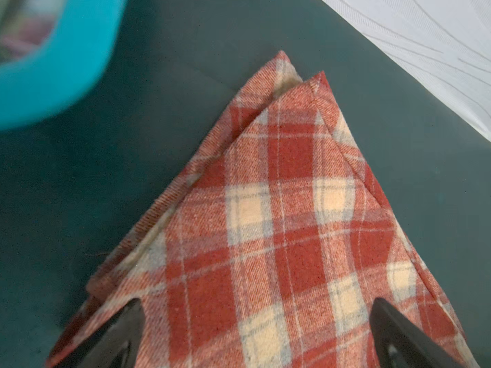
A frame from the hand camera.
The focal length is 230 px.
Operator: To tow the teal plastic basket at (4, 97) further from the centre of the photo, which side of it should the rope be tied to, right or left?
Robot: left
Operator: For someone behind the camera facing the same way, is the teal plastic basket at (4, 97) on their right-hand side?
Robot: no
